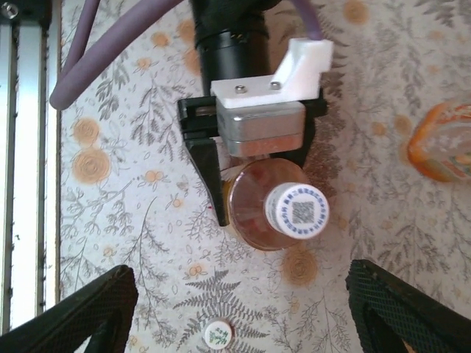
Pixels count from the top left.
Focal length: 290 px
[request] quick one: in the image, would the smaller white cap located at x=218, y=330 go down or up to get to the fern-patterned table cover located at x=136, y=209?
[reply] Up.
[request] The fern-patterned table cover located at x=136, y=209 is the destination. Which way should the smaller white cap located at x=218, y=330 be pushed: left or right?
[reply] Left.
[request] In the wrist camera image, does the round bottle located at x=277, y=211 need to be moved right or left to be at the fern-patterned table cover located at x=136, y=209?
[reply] Left.
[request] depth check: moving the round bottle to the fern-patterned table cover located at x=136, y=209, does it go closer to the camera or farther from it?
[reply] Farther.
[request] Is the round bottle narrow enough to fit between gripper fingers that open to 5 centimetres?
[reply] No.
